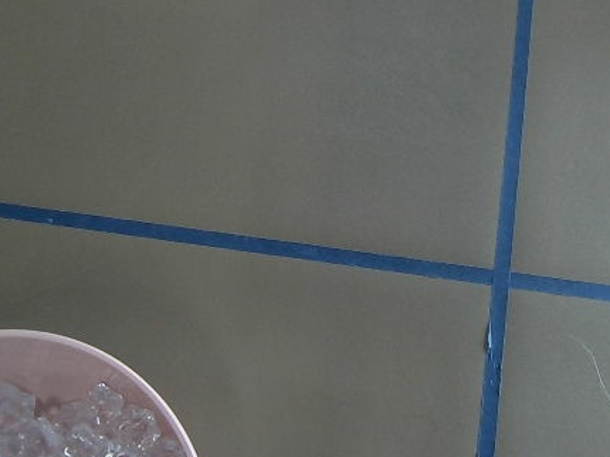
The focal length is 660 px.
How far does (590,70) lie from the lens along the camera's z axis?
1.432 ft

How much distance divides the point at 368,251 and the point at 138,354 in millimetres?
154

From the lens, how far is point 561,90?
43.4 cm

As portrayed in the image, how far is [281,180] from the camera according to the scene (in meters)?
0.428

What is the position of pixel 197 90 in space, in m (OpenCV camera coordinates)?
(-0.072, -0.093, 0.451)

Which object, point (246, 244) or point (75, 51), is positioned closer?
point (246, 244)

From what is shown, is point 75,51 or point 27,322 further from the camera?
point 75,51

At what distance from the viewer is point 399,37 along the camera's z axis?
1.485ft

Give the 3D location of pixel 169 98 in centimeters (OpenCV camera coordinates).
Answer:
(-9.1, -8.7, 45.0)

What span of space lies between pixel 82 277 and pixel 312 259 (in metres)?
0.145

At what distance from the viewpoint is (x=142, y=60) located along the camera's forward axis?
0.460 metres

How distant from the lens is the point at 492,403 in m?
0.380

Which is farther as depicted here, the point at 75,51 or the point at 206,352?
the point at 75,51

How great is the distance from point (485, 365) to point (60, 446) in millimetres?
243

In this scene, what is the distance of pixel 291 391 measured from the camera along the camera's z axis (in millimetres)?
390

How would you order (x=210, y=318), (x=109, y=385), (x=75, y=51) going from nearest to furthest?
(x=109, y=385), (x=210, y=318), (x=75, y=51)

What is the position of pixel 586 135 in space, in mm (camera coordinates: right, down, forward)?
(184, -61, 424)

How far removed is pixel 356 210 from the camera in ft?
1.376

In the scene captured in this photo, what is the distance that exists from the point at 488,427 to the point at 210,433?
0.163 meters

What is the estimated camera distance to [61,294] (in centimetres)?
41.7

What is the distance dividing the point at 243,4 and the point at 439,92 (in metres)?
0.151

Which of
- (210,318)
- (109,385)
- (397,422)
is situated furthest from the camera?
(210,318)

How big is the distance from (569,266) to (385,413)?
0.146m
